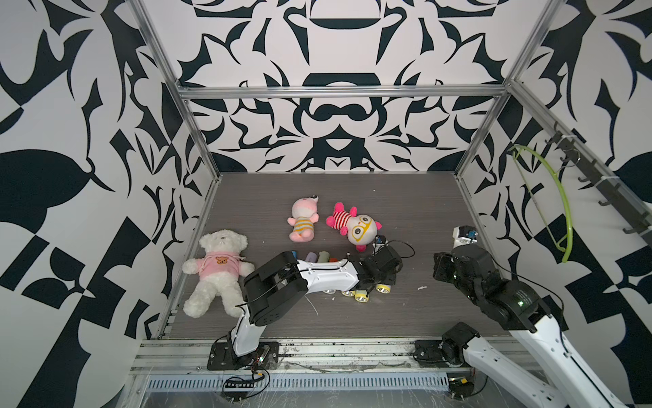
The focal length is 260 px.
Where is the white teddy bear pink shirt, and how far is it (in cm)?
(219, 270), 83.9 cm
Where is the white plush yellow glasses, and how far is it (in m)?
(360, 230), 0.943 m
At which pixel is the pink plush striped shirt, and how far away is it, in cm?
(304, 210), 100.6 cm
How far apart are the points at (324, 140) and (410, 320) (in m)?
0.770
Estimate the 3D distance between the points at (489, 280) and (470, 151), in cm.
81.9
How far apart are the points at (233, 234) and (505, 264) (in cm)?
102.0
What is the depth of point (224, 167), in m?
1.240
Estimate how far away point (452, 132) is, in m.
1.111
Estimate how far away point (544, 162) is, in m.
0.752
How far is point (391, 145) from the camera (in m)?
1.156
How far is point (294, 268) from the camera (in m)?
0.516
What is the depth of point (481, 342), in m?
0.639
